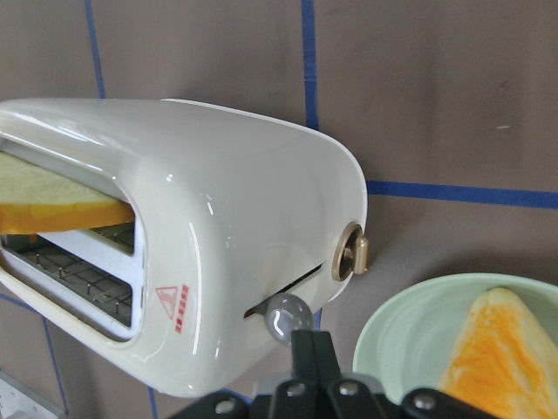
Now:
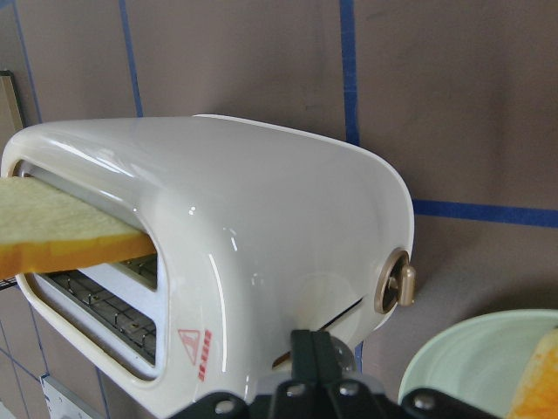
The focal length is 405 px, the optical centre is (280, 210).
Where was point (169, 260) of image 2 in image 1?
[148, 224]
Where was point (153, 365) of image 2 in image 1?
[129, 327]
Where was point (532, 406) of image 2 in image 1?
[466, 357]
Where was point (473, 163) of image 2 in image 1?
[418, 147]
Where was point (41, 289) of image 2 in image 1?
[8, 263]
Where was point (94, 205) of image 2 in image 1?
[70, 177]
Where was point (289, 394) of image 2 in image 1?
on the gripper
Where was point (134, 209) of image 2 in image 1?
[113, 177]
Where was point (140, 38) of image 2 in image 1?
[104, 23]
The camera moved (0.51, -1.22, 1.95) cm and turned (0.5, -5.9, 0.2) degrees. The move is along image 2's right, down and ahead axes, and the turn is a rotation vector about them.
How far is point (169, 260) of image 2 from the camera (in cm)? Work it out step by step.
Same point in image 1: (148, 224)
Lens distortion: small
Corrected for the turn = (148, 224) rotated by (-0.5, 5.9, -0.2) degrees = (193, 227)
Shift in y = 227 - 260 = -33 px
Pixels from centre = 227 - 210 = 17 px
Depth = (focal length * move down - pixels from centre * move ahead) / shift = (405 * (-1.22) - 17 * 1.95) / (-33) = (-494.1 - 33.15) / (-33) = -527.25 / (-33) = 16.0 cm
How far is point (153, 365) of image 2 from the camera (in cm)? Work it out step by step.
Same point in image 1: (129, 327)
Lens distortion: small
Corrected for the turn = (129, 327) rotated by (-0.5, 5.9, -0.2) degrees = (175, 327)
Shift in y = 327 - 365 = -38 px
Pixels from centre = 327 - 210 = 117 px
Depth = (focal length * move down - pixels from centre * move ahead) / shift = (405 * (-1.22) - 117 * 1.95) / (-38) = (-494.1 - 228.15) / (-38) = -722.25 / (-38) = 19.0 cm
